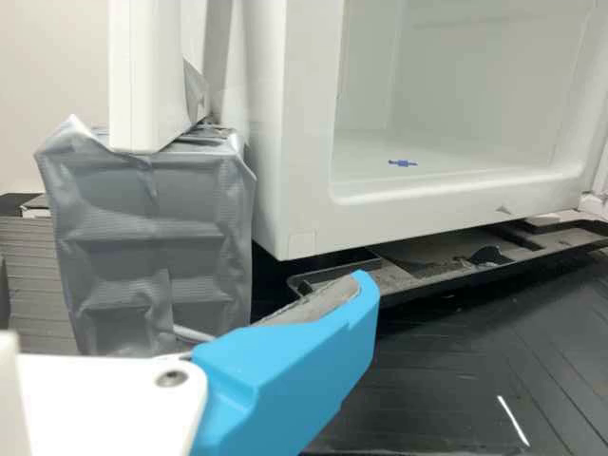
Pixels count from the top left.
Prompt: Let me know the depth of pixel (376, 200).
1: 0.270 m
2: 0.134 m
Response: 1

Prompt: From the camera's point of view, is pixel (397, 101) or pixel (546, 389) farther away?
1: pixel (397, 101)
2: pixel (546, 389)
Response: 1

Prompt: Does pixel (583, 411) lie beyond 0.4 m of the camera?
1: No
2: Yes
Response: 1

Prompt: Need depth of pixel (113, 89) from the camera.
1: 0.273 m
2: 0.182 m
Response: 2

